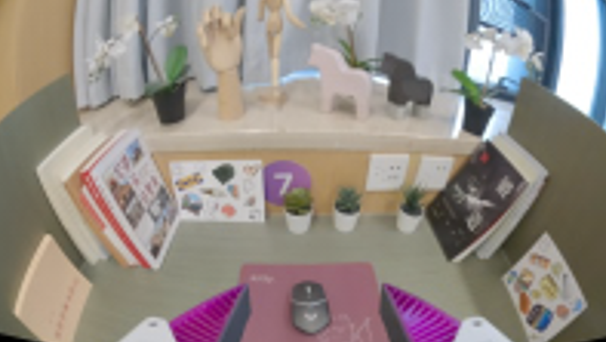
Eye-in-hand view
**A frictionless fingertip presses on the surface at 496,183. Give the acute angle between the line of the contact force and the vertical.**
approx. 64 deg

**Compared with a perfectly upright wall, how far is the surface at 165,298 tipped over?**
approx. 90 deg

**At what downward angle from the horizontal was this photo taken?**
approx. 33 deg

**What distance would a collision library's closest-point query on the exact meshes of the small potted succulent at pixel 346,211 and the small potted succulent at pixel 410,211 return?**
approx. 92 mm

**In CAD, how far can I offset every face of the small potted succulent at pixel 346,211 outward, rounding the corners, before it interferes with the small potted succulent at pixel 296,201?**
approx. 50 mm

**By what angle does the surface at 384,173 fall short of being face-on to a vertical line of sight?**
approx. 86 deg

